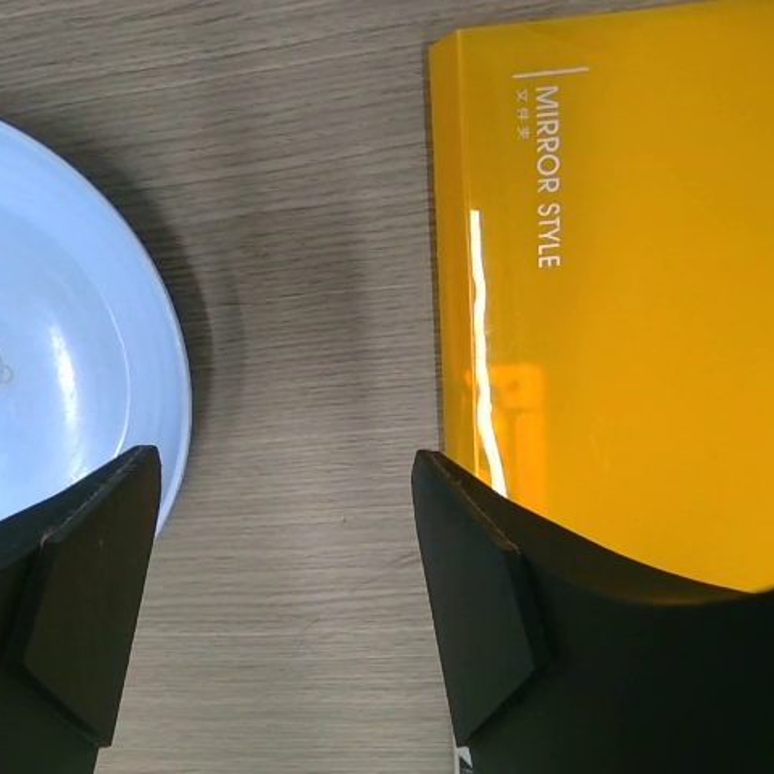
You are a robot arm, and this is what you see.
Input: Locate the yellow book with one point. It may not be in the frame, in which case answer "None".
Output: <647, 274>
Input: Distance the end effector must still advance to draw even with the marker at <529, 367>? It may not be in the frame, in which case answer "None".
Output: None
